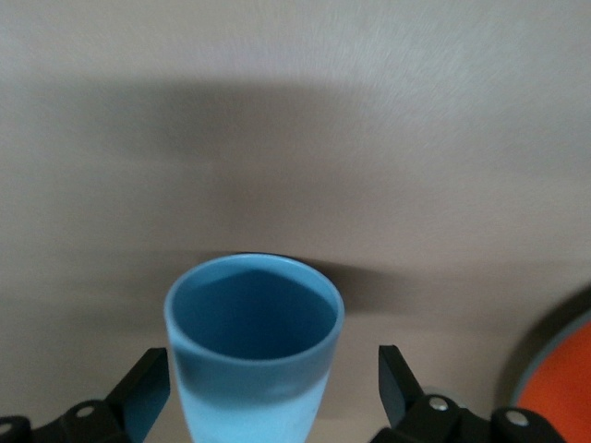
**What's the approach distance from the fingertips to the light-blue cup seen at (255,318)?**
0.03 metres more.

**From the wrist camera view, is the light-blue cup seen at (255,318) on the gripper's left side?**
yes

